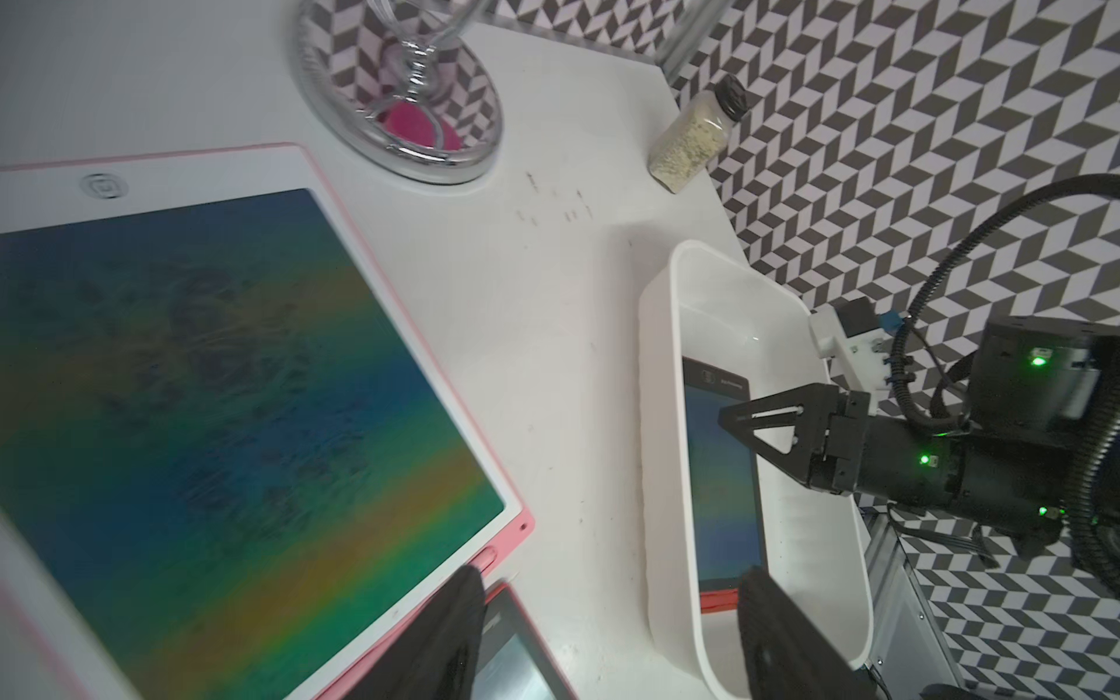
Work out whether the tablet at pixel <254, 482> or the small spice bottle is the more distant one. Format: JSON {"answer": "small spice bottle"}
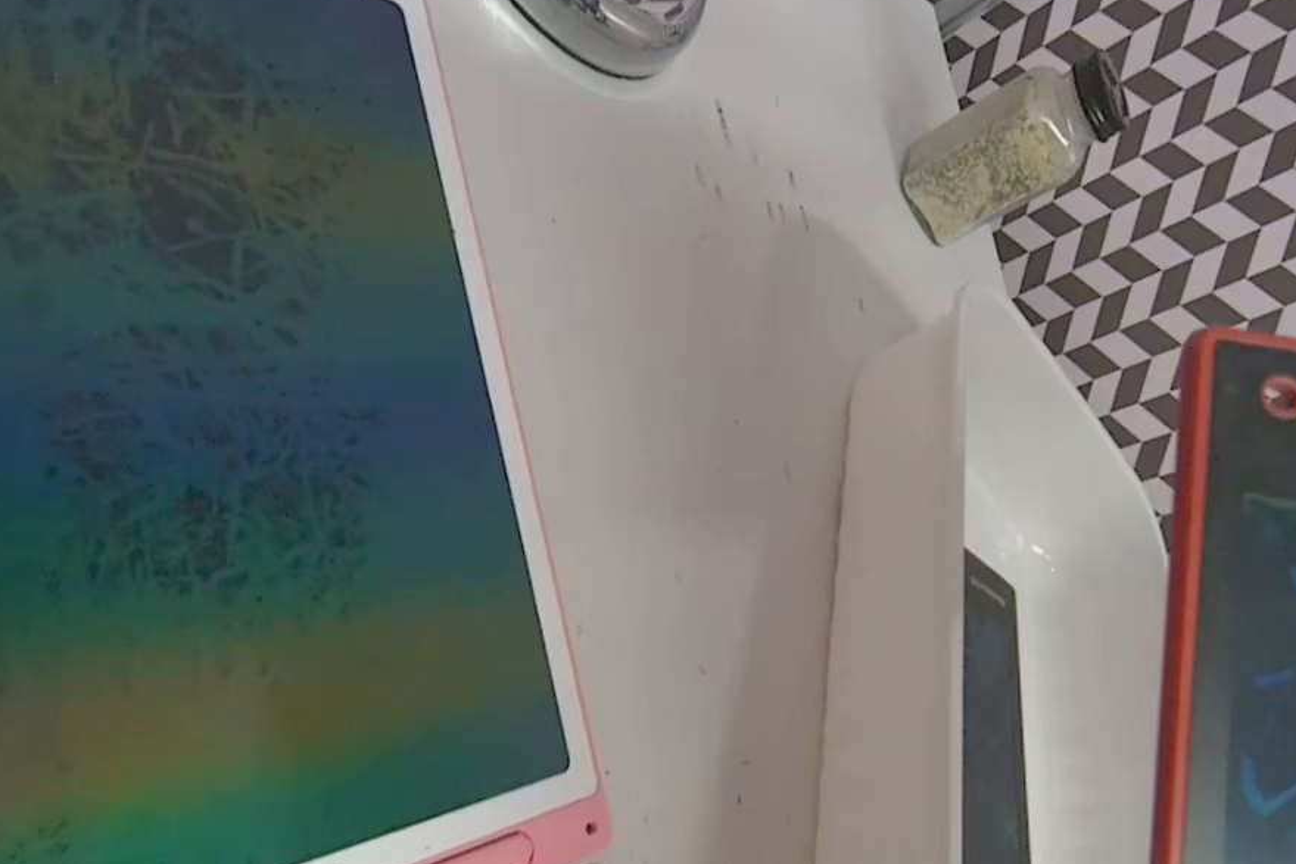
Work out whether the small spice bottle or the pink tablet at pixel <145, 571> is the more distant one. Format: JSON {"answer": "small spice bottle"}
